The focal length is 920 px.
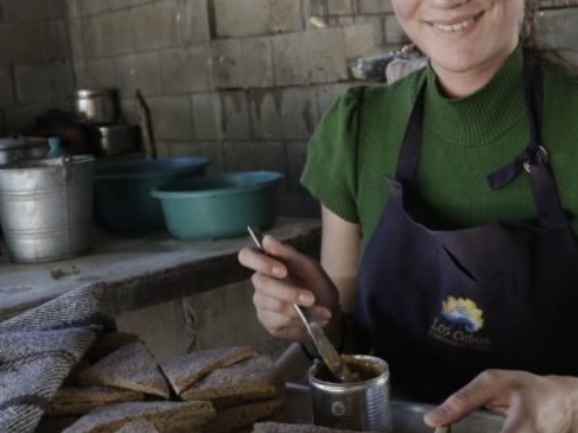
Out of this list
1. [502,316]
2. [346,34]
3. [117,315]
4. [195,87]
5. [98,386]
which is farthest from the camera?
[195,87]

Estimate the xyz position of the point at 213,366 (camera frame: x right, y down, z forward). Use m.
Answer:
(-0.10, 0.21, 1.27)

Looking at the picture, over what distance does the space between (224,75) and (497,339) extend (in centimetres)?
373

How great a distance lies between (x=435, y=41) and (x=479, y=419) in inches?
28.3

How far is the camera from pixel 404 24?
5.52 feet

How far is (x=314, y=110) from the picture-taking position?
4489 mm

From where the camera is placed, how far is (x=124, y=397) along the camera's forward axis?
122cm

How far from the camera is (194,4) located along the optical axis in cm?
521

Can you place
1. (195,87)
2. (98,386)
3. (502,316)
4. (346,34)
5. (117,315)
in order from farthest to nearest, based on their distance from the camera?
(195,87) → (346,34) → (117,315) → (502,316) → (98,386)

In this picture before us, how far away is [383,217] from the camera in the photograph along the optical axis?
1.76 m

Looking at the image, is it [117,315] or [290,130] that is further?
[290,130]

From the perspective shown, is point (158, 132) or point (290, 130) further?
point (158, 132)

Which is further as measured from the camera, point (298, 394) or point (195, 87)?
point (195, 87)

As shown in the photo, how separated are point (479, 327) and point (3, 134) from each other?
5186 mm

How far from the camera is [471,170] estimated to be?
171 cm

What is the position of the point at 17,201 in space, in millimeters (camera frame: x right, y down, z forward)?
(-871, -50, 2930)

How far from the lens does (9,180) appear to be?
2887 millimetres

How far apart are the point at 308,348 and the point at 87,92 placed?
4668 mm

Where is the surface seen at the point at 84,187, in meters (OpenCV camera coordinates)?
(-0.68, -0.10, 3.03)

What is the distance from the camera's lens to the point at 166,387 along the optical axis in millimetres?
1220

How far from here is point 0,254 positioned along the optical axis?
3.15m

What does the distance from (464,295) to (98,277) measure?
55.8 inches

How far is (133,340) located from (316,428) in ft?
1.48
